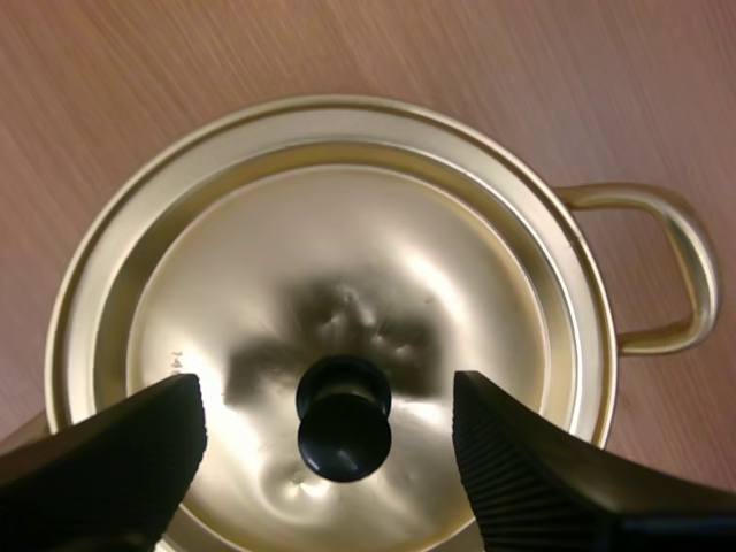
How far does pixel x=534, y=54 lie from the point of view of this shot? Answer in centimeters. ~18.9 centimetres
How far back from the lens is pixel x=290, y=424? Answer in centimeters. ~13.6 centimetres
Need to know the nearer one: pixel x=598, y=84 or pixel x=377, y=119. pixel x=377, y=119
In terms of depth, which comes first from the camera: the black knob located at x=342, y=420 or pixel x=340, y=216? the black knob located at x=342, y=420
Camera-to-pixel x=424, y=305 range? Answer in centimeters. ~13.6 centimetres
